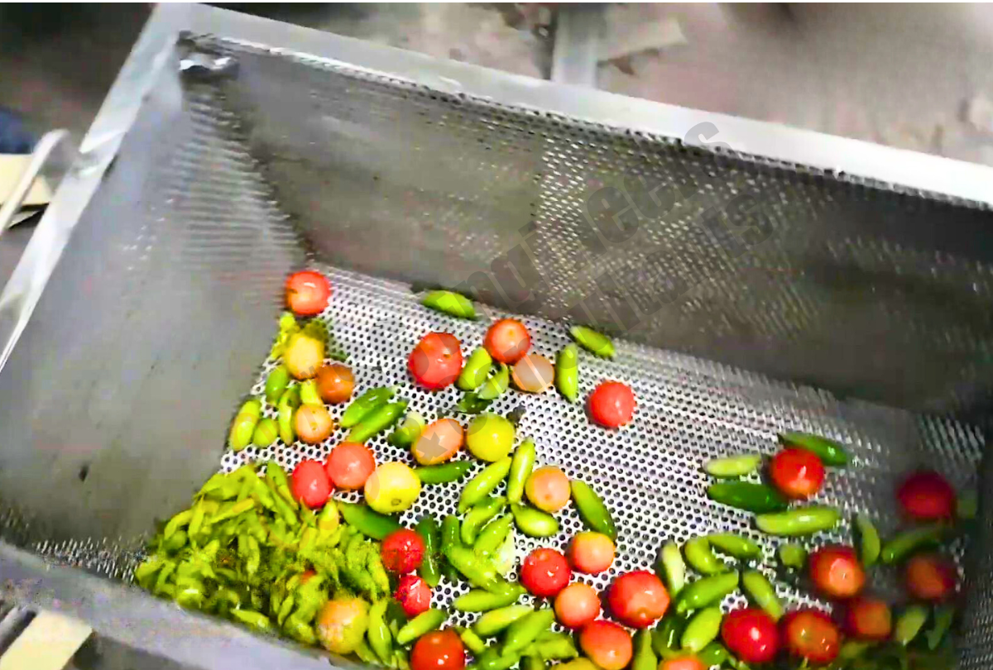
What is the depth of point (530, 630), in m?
0.83
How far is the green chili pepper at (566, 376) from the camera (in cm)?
99.1
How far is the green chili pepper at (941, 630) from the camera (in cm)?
84.4
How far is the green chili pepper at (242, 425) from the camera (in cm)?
96.8
